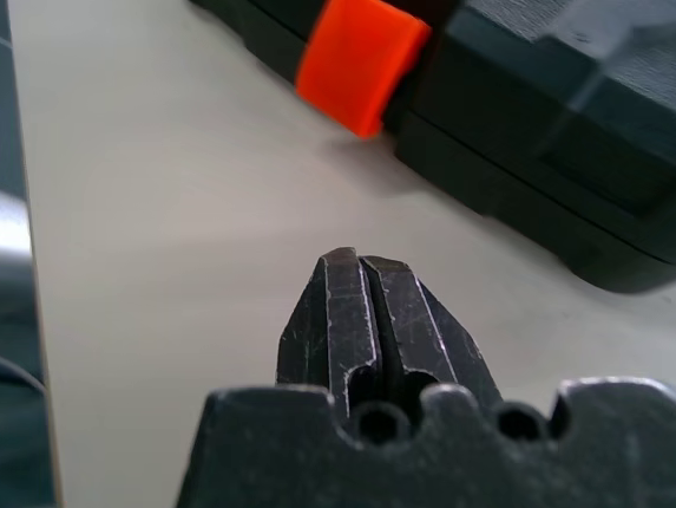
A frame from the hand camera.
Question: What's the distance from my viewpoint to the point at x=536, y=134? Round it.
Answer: The depth is 13 centimeters.

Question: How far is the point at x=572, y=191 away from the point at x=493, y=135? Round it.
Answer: Straight line: 3 centimeters.

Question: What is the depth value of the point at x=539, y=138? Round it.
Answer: I'd say 14 centimeters.

